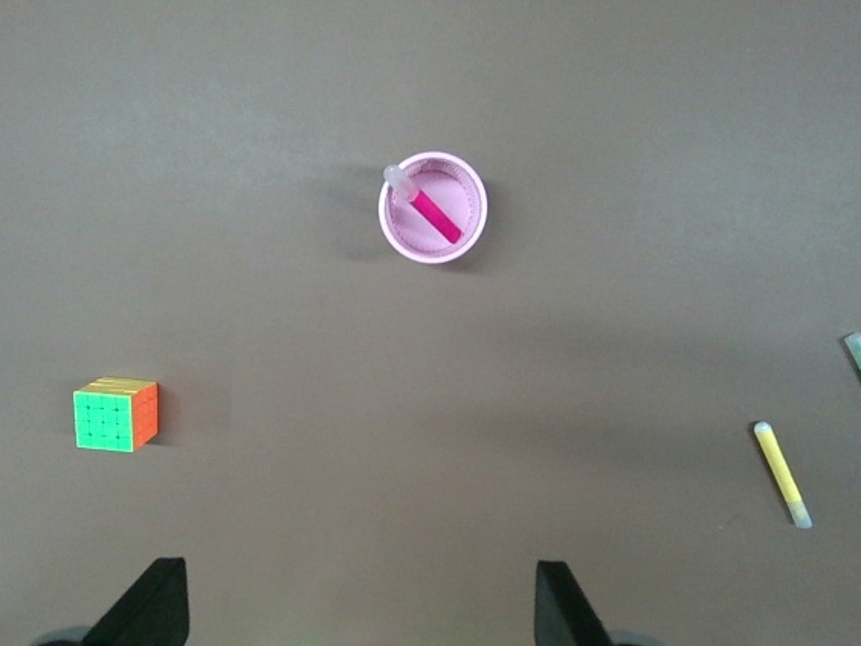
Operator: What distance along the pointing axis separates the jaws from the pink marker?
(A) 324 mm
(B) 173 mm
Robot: (A) 324 mm
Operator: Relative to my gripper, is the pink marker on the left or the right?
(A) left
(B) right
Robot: (B) right
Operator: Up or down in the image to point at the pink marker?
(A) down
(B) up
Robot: (B) up
